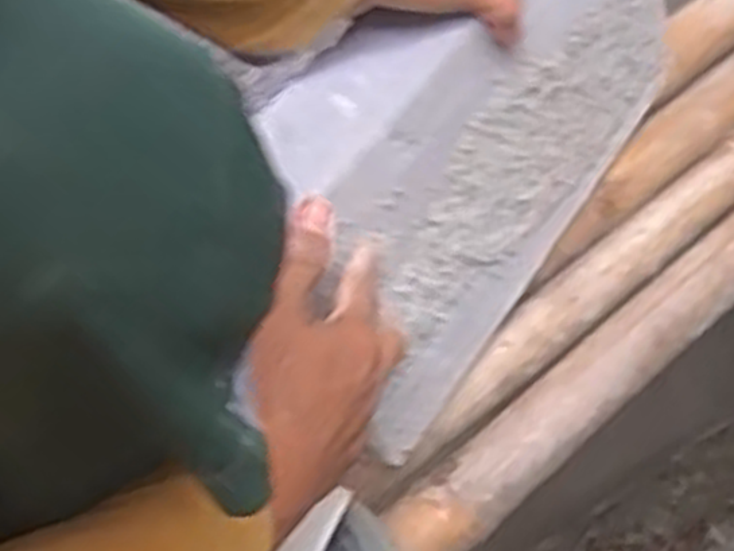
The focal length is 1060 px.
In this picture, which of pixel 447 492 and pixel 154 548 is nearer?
pixel 154 548

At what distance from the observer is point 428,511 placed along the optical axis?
2.076 ft

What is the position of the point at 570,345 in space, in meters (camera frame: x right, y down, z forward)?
(0.136, 0.047, 0.702)

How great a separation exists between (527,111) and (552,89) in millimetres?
30

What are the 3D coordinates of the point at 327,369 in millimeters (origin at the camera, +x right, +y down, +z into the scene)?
(-16, 39, 447)

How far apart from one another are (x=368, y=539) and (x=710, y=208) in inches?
13.60

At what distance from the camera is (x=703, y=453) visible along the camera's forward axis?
240.8 cm

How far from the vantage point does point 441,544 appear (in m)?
0.626

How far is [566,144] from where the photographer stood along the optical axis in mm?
670

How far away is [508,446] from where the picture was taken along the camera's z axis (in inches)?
25.65

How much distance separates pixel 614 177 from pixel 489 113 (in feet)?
0.705

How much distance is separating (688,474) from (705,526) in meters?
0.118

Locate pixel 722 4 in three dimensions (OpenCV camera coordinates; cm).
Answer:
(29.0, -22.1, 83.2)

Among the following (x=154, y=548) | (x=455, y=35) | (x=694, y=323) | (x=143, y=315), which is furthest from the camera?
(x=694, y=323)

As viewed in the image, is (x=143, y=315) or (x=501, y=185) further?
(x=501, y=185)

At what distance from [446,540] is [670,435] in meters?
1.749

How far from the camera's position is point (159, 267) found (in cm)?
26.6

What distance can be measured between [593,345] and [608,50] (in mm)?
197

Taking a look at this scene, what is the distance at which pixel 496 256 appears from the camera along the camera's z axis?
25.30 inches

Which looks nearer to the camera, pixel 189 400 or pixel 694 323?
pixel 189 400

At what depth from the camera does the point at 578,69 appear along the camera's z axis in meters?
0.658

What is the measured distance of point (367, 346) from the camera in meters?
0.464

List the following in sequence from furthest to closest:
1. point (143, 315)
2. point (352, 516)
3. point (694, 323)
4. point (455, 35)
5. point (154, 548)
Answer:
1. point (694, 323)
2. point (352, 516)
3. point (455, 35)
4. point (154, 548)
5. point (143, 315)
